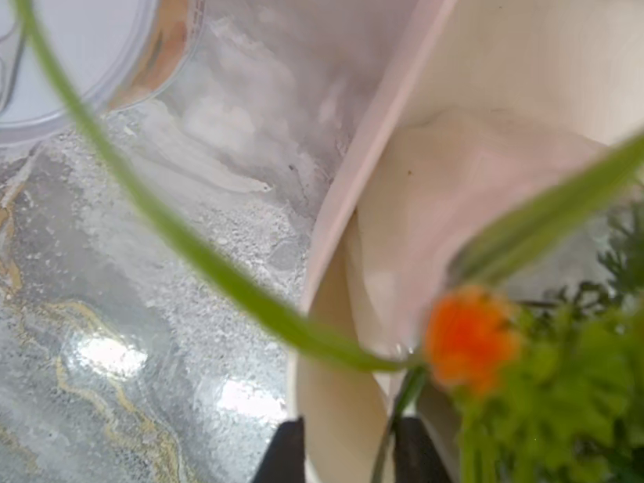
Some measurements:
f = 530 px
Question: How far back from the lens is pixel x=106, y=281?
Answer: 19 centimetres

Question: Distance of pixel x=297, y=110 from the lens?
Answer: 18 centimetres

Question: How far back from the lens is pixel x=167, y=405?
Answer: 21 centimetres

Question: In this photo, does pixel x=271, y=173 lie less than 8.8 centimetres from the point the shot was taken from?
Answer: No

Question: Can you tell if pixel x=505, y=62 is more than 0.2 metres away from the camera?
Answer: No

